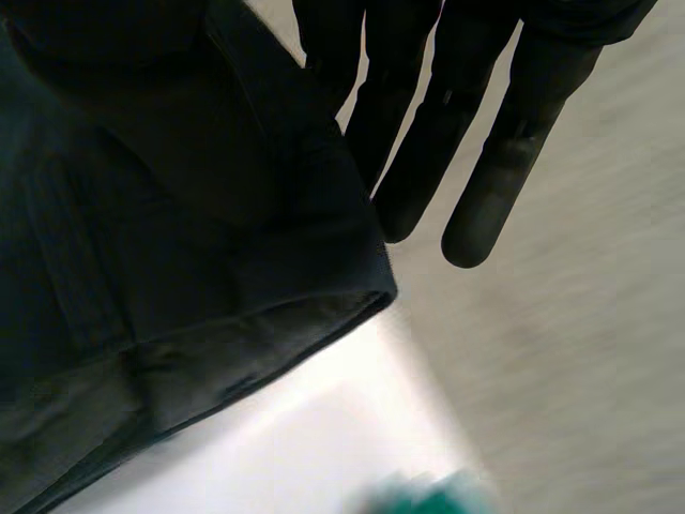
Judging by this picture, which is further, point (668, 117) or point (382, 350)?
point (382, 350)

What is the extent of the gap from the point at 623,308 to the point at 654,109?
0.243m

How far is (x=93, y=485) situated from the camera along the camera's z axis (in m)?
0.226

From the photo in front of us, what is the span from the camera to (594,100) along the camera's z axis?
525mm

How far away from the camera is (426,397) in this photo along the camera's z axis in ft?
2.072

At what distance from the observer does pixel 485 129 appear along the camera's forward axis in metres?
0.579

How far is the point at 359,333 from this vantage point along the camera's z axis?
593 mm

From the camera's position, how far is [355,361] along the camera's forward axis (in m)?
0.540

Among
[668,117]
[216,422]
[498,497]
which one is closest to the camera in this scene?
[216,422]

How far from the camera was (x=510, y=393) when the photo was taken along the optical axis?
58.2 centimetres

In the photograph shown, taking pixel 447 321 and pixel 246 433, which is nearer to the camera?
pixel 246 433

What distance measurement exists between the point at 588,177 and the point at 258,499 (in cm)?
51.8

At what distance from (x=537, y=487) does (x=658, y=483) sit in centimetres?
13.9

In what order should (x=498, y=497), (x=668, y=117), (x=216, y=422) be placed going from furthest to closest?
(x=498, y=497), (x=668, y=117), (x=216, y=422)

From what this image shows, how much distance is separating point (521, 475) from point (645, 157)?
17.59 inches

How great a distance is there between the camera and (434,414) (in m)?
0.628

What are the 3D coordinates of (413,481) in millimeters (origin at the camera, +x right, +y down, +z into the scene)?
(90, 273, 502)

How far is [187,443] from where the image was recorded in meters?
0.285

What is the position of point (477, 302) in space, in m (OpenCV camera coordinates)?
(0.196, 0.069, 0.595)

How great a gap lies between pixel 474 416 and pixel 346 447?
10.26 inches

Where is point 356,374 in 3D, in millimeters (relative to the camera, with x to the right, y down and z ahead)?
(23, 150, 526)

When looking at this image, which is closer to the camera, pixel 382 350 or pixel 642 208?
pixel 642 208

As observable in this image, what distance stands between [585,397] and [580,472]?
0.101 meters
